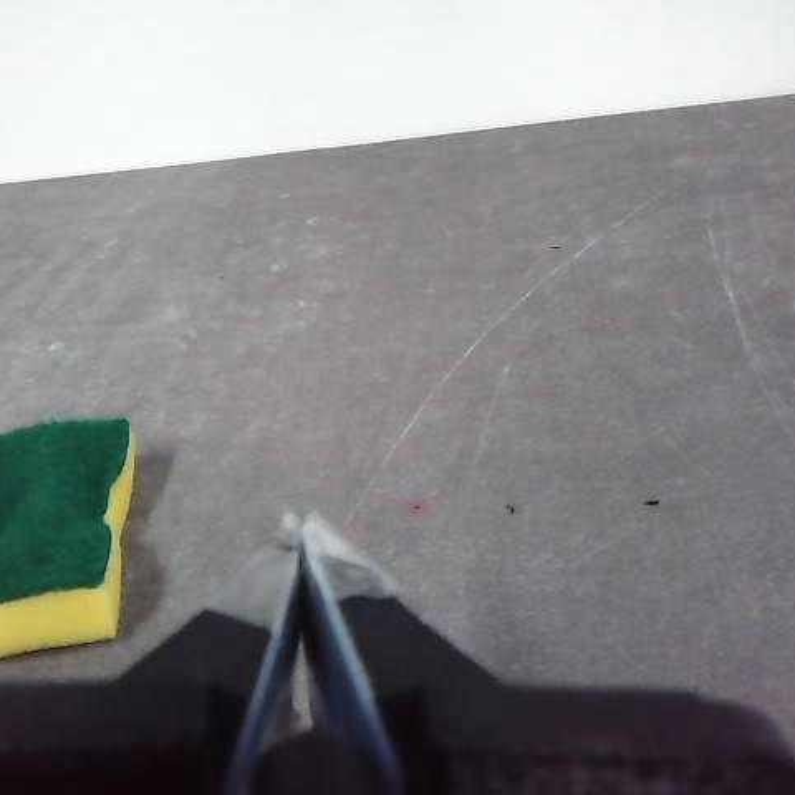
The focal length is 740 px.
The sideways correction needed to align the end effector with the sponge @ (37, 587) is 92 millimetres left.
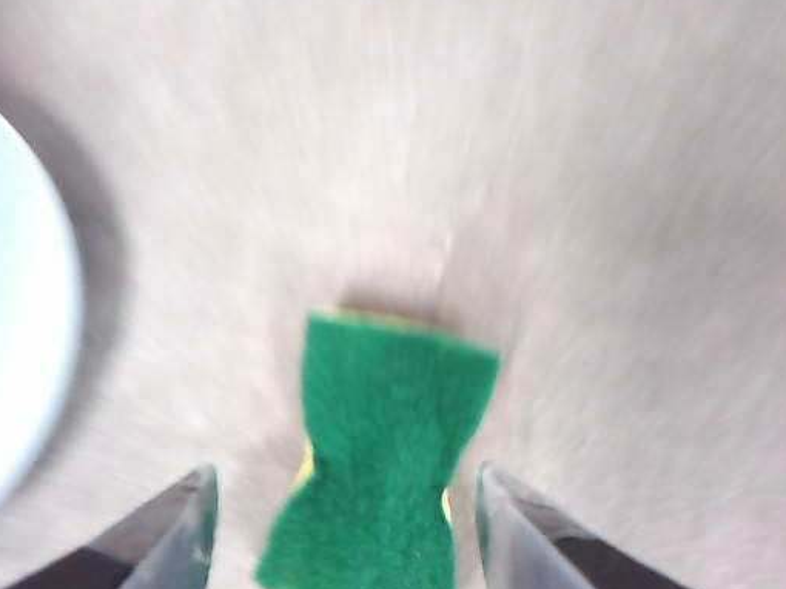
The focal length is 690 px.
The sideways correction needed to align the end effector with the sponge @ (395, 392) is 15 millimetres right.
